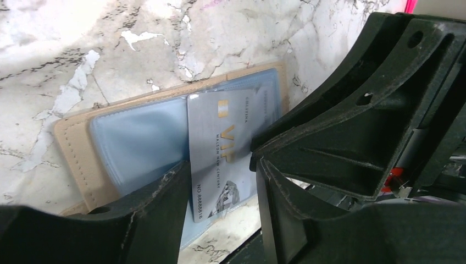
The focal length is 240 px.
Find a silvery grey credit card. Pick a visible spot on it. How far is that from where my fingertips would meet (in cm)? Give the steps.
Where the fingertips would meet: at (223, 165), depth ≈ 14.9 cm
Silvery grey credit card: at (220, 122), depth ≈ 15.9 cm
Ahead = object depth − fingertip depth = 15.9 − 14.9 = 1.0 cm
Right of the fingertips ≈ -0.3 cm
Down from the fingertips ≈ -2.7 cm
Total distance = √(ahead² + right² + down²) = √(1.0² + (-0.3)² + (-2.7)²) = 2.9 cm
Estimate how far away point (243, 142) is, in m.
0.176
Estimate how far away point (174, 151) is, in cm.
14.2
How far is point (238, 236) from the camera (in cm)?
20.6
